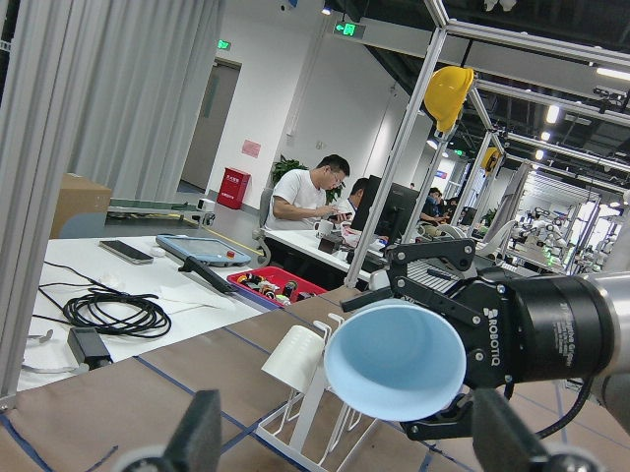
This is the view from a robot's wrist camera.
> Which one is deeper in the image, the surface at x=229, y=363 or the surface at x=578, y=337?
the surface at x=229, y=363
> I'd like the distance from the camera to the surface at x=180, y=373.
29.9 inches
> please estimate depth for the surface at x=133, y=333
38.3 inches
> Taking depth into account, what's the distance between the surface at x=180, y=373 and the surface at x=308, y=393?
9.9 inches
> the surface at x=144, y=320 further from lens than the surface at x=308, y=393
yes
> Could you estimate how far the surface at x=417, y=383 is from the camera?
11.4 inches
